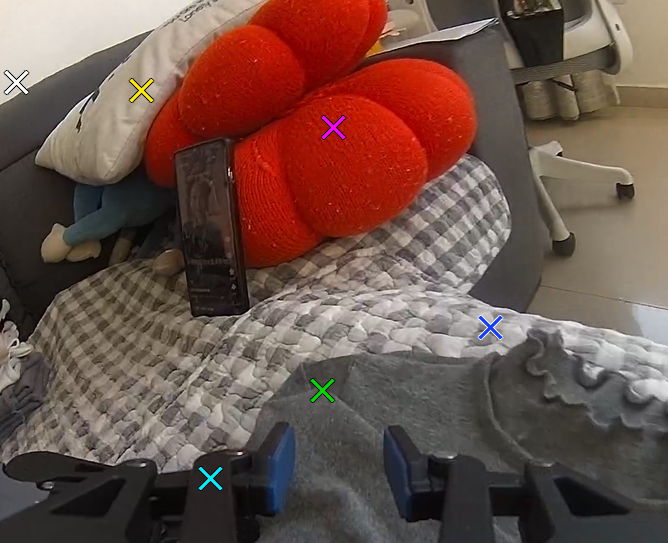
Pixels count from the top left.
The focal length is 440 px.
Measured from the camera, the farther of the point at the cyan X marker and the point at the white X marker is the point at the white X marker.
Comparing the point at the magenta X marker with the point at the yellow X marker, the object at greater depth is the point at the yellow X marker.
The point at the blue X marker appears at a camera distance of 25.9 centimetres.
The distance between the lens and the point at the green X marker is 24.2 centimetres.
